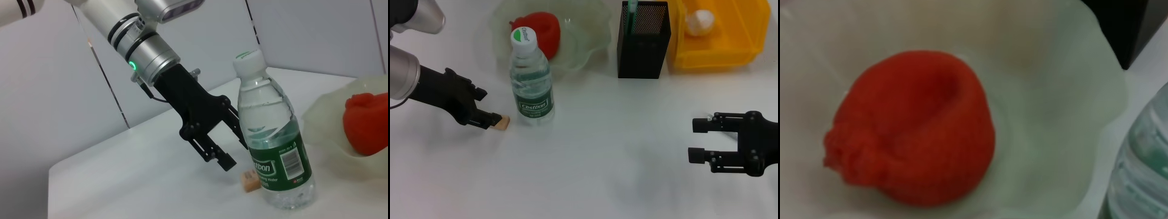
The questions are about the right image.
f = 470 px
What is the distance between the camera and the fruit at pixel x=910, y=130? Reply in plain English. About 24.1 centimeters from the camera.
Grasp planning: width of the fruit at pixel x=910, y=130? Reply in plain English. Looks like 8.3 centimeters.
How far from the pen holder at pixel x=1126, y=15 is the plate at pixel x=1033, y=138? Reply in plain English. About 9.9 centimeters, straight-line.
